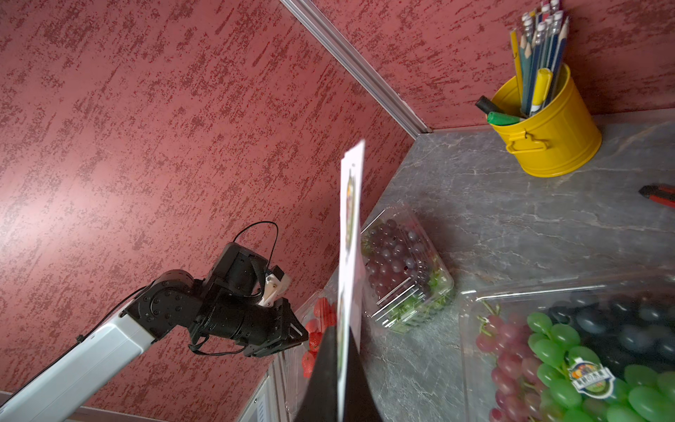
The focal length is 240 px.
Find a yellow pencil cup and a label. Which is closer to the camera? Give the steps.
Yellow pencil cup: pixel (554, 141), depth ≈ 30.1 cm
Label: pixel (591, 378), depth ≈ 17.2 cm
Depths: 17.2 < 30.1
Answer: label
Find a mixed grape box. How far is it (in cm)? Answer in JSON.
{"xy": [568, 347], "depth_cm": 20.1}
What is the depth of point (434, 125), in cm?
65.6
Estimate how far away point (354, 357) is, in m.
0.077
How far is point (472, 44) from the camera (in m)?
0.377
